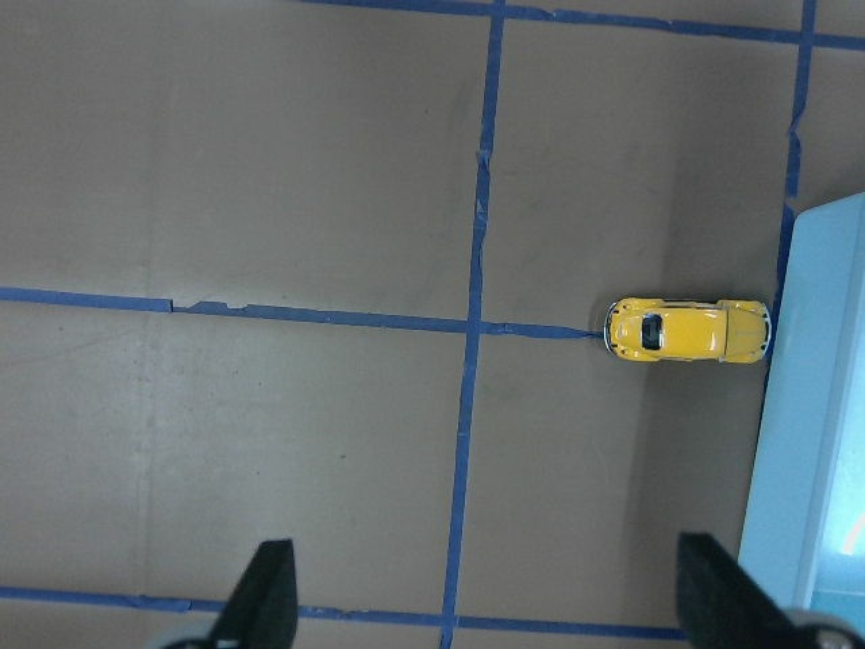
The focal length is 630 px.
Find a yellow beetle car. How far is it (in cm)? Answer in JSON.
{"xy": [650, 330], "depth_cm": 46.0}
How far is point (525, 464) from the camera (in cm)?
49.8
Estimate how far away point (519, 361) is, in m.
0.492
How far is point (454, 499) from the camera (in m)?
0.500
